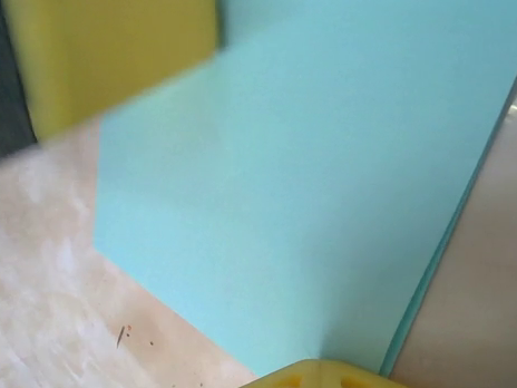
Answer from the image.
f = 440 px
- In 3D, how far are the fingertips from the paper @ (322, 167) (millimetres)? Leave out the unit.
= 46
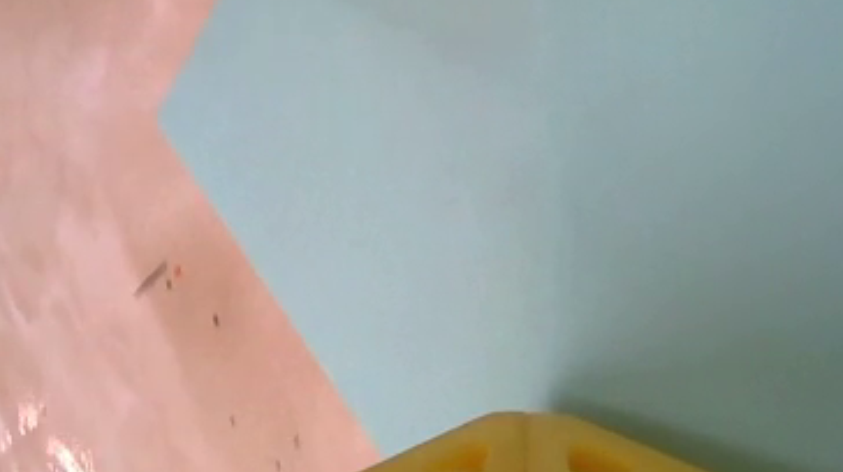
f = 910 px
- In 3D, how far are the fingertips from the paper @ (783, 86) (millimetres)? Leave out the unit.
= 46
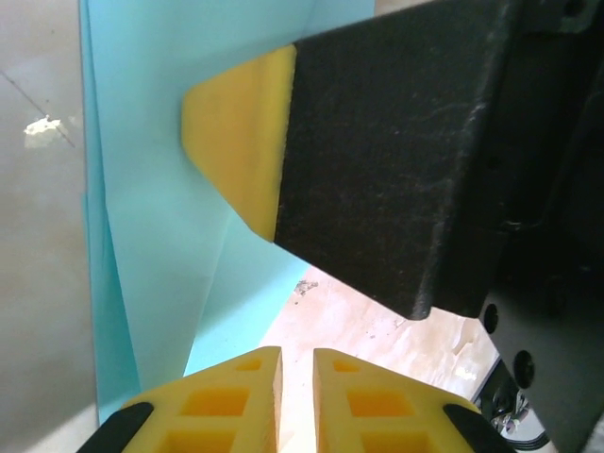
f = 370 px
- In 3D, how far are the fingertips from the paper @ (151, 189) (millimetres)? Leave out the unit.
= 57
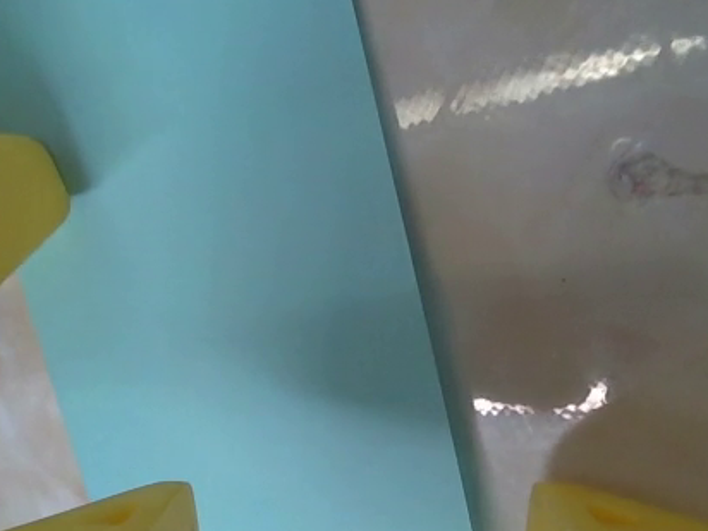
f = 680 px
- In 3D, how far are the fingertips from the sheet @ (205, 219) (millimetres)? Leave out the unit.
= 52
